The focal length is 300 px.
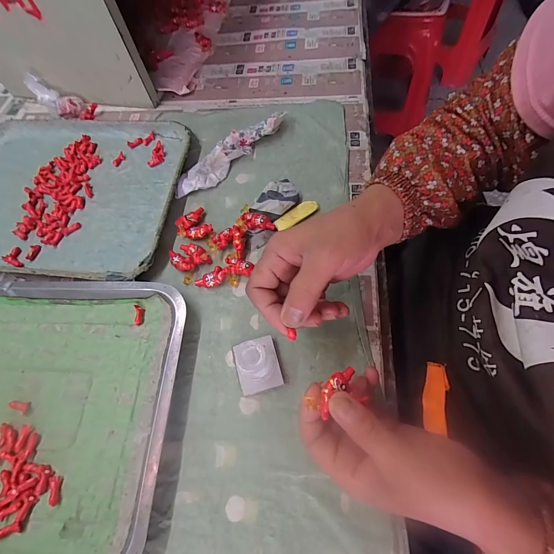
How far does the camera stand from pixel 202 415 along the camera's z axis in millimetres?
291

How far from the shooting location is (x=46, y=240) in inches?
15.25

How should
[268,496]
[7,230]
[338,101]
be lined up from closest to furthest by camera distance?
[268,496], [7,230], [338,101]

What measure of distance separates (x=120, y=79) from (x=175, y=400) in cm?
48.7

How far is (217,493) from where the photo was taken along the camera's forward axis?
26.4 centimetres

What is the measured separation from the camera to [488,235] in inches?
10.39

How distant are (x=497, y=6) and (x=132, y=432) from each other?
5.902ft

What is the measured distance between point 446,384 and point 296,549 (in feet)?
0.65

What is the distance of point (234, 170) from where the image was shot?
42.2 centimetres

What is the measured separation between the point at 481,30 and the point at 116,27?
151.8cm

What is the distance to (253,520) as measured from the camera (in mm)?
253

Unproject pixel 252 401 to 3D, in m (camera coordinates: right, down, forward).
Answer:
(-0.024, 0.121, 0.294)

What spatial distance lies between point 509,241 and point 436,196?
7.2 cm

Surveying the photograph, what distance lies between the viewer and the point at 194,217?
38.2 centimetres

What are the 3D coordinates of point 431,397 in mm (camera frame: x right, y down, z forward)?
(159, 123, 311)

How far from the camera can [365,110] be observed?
17.68 inches

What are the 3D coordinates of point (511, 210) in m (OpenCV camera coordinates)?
(0.189, -0.053, 0.245)

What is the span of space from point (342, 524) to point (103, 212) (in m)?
0.44

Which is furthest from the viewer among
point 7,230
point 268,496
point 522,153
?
point 7,230

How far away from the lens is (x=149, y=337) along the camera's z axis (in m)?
0.33

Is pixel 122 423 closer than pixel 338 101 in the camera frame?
Yes

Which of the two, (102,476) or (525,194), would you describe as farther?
(102,476)

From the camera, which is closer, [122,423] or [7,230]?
[122,423]
